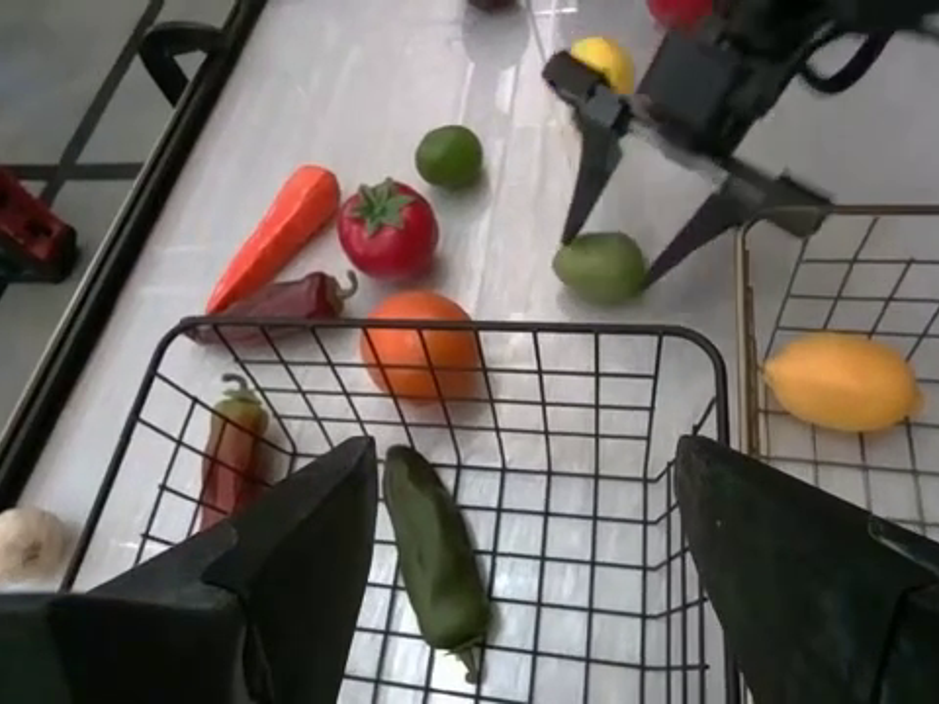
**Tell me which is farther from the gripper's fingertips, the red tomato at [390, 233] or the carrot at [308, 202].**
The carrot.

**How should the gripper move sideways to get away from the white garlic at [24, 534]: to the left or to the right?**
Right.

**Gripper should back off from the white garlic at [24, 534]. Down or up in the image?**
Up.

